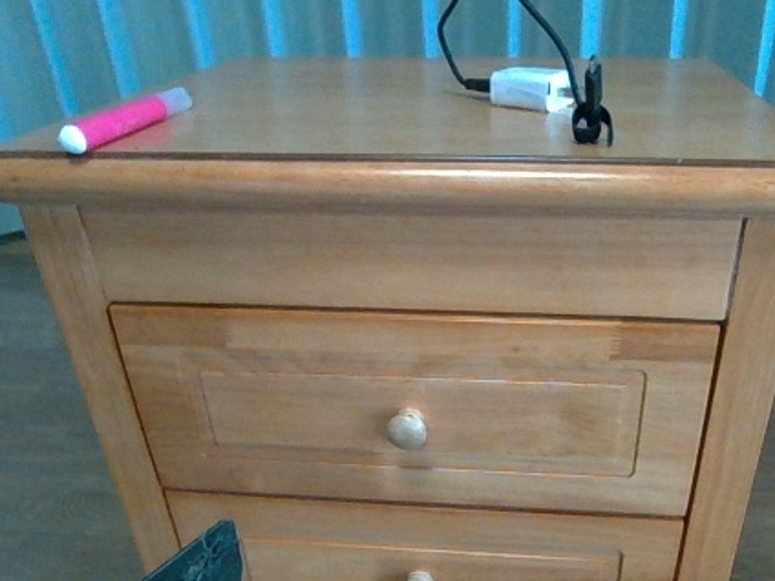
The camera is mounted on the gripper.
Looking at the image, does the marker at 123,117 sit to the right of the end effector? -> No
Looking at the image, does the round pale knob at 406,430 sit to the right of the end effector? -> No
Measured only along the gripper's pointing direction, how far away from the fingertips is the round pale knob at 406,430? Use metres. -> 0.296 metres
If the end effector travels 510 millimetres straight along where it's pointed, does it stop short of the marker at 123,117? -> No
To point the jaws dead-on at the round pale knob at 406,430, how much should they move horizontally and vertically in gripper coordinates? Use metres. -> Left by 0.046 metres, then down by 0.184 metres
